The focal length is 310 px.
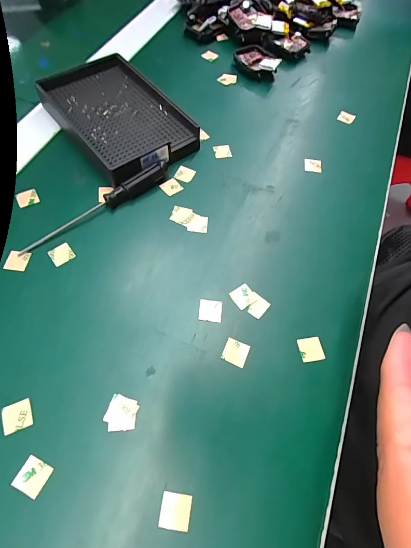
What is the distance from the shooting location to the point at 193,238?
0.799ft

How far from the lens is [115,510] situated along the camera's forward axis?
16.0cm

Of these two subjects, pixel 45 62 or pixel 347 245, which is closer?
pixel 347 245

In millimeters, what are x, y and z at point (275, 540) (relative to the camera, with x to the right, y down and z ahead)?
(36, 137, 160)

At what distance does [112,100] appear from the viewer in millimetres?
291

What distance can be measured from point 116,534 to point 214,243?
18.4 cm

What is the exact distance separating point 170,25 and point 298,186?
28.9 cm

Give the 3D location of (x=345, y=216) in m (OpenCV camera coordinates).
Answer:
(0.118, -0.048, 0.263)

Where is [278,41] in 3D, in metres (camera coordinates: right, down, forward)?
(0.086, -0.273, 0.365)

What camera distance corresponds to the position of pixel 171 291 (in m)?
0.221

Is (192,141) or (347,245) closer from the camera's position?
(347,245)

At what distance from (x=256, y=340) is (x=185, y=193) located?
135 mm

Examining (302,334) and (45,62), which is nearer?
(302,334)

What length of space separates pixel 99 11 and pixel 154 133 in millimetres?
1050

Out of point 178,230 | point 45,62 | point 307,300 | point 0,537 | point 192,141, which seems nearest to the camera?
point 0,537

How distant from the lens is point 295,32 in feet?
1.209

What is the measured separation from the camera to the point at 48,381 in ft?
0.618

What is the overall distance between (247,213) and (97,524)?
0.222m

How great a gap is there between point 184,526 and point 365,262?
0.209m

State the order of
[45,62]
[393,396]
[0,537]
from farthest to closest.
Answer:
[45,62], [0,537], [393,396]

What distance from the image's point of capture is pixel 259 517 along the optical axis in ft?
0.538

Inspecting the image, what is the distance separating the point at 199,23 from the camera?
0.381 m

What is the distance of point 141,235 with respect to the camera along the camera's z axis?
242mm
